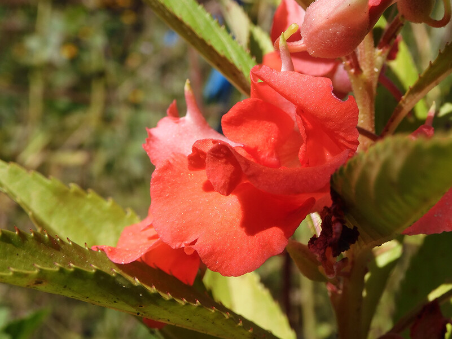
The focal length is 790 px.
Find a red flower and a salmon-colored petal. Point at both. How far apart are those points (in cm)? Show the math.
Red flower: pixel (245, 172), depth ≈ 12.1 cm
Salmon-colored petal: pixel (222, 218), depth ≈ 13.2 cm
Difference in the image plane ≈ 0.9 cm
Depth difference = 13.2 - 12.1 = 1.1 cm
Straight-line distance = √(difference in the image plane² + depth difference²) = √(0.9² + 1.1²) = 1.4 cm
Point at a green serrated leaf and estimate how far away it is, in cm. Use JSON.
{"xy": [420, 170], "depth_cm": 10.5}
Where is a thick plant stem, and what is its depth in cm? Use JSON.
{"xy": [365, 87], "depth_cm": 15.4}
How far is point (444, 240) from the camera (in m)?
0.19
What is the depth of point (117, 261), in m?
0.14
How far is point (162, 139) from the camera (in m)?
0.15
